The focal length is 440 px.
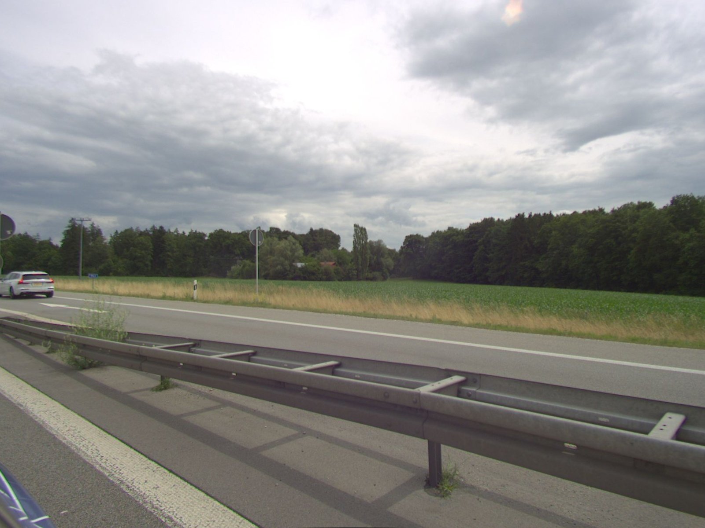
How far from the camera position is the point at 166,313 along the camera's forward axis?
15759mm

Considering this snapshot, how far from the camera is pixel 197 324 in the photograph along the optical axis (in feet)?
39.5

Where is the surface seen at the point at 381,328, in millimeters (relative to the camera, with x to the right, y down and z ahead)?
(766, 1640, 11463)

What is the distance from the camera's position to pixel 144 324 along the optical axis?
12445mm

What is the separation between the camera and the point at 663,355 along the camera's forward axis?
25.5 feet

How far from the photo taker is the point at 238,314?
1531 cm

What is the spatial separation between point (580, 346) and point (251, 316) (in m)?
9.94

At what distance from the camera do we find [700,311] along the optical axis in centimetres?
3876

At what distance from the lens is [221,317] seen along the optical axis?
14.2 metres

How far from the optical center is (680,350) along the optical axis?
834 cm

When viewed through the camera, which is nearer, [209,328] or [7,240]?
[209,328]

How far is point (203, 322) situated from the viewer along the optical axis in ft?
42.2

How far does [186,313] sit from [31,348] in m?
7.40

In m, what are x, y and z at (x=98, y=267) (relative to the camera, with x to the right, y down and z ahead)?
(-18.26, 0.24, 31.59)

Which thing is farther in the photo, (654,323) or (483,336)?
(654,323)

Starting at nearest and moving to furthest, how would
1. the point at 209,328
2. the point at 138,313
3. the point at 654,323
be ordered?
the point at 209,328
the point at 138,313
the point at 654,323

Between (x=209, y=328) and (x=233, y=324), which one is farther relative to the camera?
(x=233, y=324)

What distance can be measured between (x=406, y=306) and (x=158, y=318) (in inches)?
756

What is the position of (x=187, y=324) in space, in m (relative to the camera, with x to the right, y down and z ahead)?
(-4.69, 1.69, 12.47)

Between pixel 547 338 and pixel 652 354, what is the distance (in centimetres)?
217

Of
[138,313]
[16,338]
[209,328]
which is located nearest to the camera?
[16,338]

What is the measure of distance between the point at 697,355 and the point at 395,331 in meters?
5.94

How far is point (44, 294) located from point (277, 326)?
15.9 m
